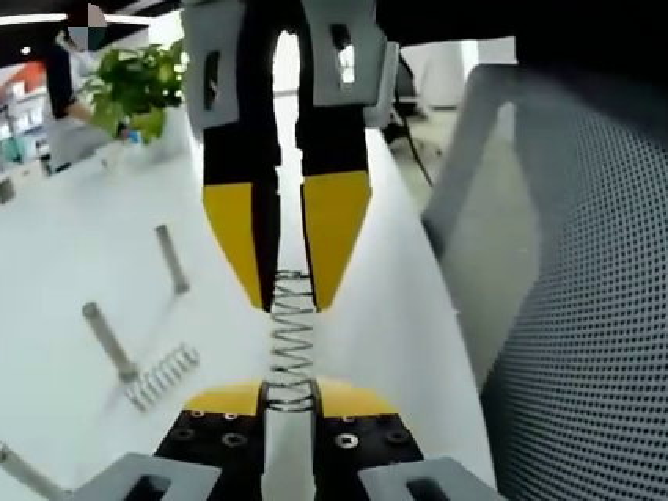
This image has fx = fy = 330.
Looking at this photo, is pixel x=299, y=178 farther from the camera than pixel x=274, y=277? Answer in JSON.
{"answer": true}
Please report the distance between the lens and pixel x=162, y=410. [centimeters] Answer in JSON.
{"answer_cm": 16}
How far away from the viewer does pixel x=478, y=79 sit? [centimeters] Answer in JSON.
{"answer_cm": 26}
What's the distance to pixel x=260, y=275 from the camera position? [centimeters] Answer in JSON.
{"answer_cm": 12}
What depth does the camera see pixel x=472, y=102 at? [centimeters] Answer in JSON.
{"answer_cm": 27}
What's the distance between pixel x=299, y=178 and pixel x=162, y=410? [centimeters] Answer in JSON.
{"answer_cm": 38}
